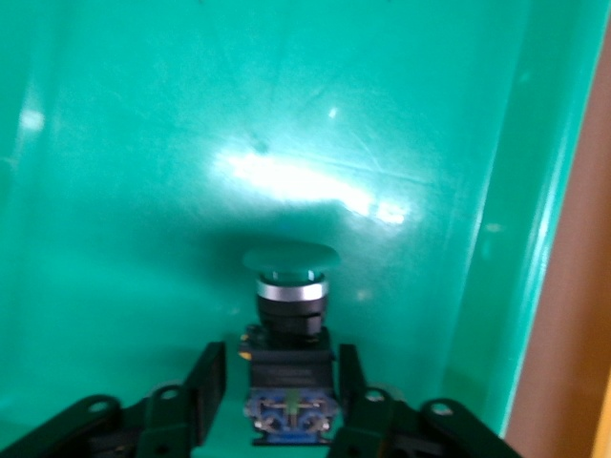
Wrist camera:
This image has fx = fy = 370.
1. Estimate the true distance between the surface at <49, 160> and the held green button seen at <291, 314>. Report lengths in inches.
5.1 inches
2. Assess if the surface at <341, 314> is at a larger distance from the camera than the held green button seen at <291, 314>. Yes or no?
yes
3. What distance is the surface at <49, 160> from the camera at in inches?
6.5 inches
